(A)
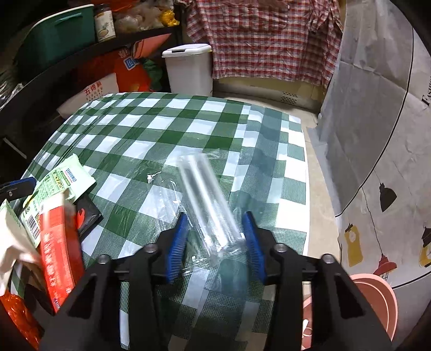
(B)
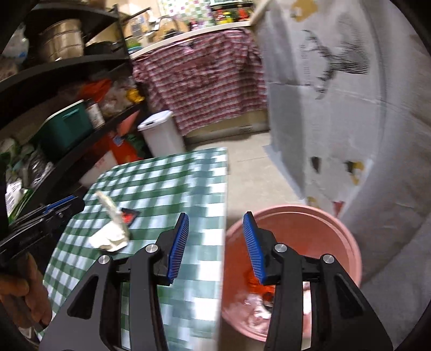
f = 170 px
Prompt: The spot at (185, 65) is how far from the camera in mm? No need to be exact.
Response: 855

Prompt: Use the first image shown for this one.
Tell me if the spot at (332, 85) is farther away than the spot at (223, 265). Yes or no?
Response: yes

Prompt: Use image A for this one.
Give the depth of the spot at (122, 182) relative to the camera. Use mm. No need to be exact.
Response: 150

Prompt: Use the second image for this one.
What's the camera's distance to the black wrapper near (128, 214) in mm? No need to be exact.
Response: 327

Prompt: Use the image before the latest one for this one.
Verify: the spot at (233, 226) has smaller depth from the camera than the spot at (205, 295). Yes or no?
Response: no

